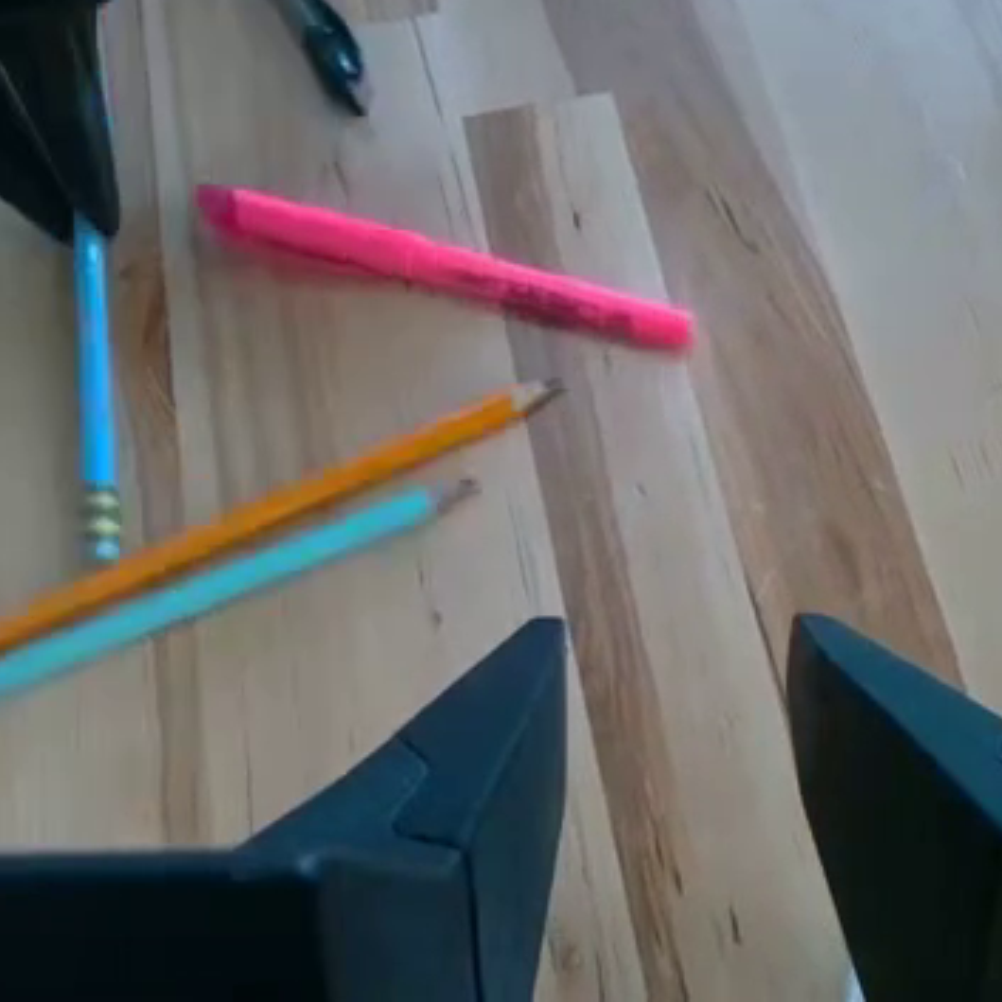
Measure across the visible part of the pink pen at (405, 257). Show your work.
True size ≈ 14.1 cm
Endpoints: (198, 202), (692, 334)
Size in pixels = sqrt((692 - 198)^2 + (334 - 202)^2) = 511 px
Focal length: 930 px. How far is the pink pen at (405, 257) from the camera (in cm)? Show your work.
Distance = focal length * true size / size in pixels = 930 * 14.1 / 511 = 25.7 cm
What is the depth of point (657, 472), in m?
0.233
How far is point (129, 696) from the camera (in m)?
0.215
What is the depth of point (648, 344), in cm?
24.4
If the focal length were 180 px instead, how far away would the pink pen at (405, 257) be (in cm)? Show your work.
Distance = focal length * true size / size in pixels = 180 * 14.1 / 511 = 5.0 cm
